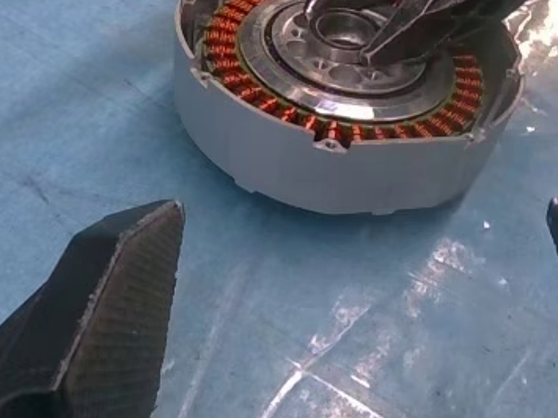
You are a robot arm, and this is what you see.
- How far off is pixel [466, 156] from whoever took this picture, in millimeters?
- 151 mm.
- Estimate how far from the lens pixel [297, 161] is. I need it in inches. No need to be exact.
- 6 in.
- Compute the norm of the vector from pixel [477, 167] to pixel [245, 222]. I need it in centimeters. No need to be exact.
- 6 cm.
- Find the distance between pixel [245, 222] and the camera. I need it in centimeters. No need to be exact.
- 16 cm.
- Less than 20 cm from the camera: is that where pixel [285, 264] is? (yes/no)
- Yes.
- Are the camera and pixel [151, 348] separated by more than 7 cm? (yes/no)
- Yes.
